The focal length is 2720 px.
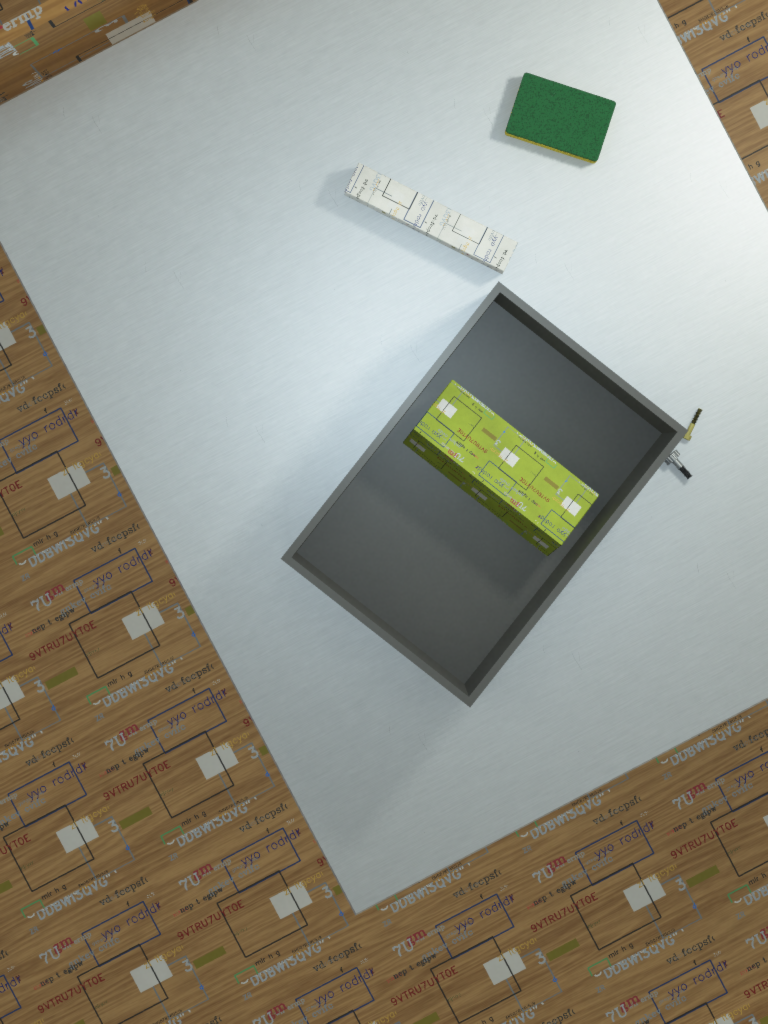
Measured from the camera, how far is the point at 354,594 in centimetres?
310.4

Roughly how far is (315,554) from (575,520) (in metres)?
0.304

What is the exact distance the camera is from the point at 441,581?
3.104m

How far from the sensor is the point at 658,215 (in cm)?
309.8

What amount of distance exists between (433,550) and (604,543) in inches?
7.68

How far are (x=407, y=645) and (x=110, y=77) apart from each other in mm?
731

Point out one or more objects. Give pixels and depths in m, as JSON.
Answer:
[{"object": "sponge", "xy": [560, 118], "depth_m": 3.067}, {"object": "bolt", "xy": [677, 463], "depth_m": 3.091}]

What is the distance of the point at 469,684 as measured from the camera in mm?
3040

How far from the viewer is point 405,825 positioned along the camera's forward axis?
122.54 inches

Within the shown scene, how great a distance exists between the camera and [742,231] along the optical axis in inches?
122.00

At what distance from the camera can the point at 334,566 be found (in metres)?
3.104

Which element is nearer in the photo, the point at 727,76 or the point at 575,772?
the point at 575,772

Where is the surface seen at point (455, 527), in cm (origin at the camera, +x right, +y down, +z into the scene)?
(8.1, 1.8, 310.3)

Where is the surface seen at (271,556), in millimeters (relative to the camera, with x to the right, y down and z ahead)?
(-128, 51, 3107)

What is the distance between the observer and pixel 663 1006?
12.447 feet

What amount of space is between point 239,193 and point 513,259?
12.62 inches

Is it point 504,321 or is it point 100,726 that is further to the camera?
point 100,726

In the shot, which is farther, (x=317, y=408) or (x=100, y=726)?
(x=100, y=726)
